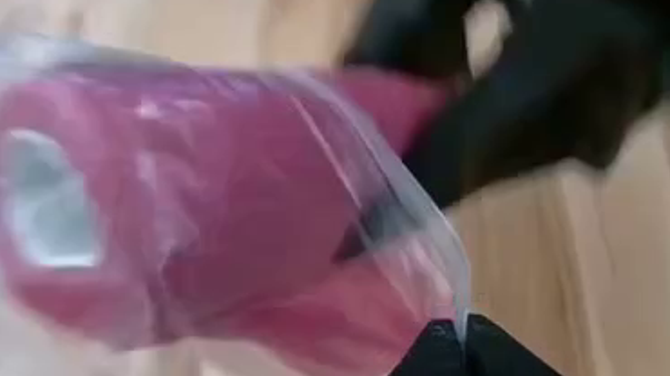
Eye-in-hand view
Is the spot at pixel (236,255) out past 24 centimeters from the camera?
No
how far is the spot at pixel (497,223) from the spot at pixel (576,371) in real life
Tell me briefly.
Roughly 8.0 centimeters in a straight line.
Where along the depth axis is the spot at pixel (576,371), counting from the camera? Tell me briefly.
I'd say 22.4 centimeters.
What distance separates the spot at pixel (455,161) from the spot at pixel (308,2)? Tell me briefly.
Close to 30.6 centimeters.
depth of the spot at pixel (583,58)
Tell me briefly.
Roughly 12.2 centimeters.
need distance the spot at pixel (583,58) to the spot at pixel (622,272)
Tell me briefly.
Close to 15.5 centimeters.
